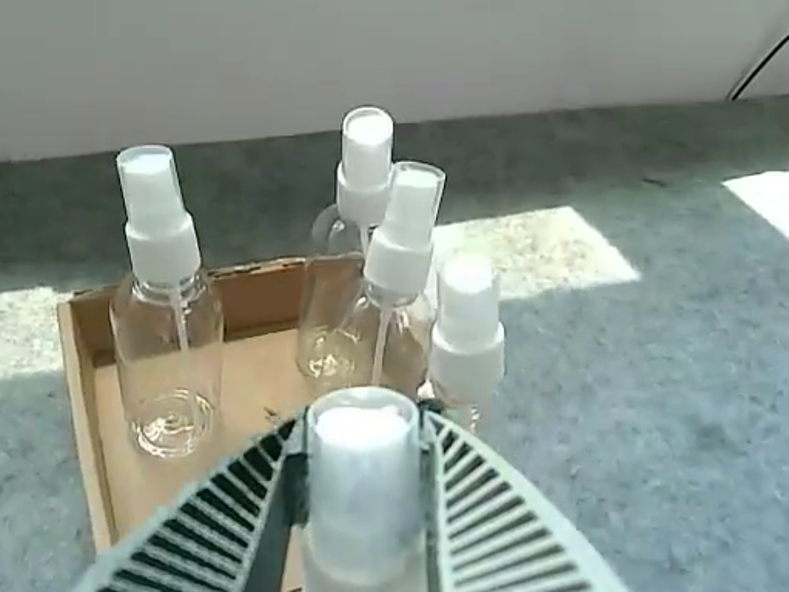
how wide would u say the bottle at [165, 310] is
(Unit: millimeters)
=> 37 millimeters
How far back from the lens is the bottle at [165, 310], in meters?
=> 0.245 meters
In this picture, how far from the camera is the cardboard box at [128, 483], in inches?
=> 11.5 inches
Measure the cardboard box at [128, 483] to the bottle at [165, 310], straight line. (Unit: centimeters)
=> 8.9 centimeters
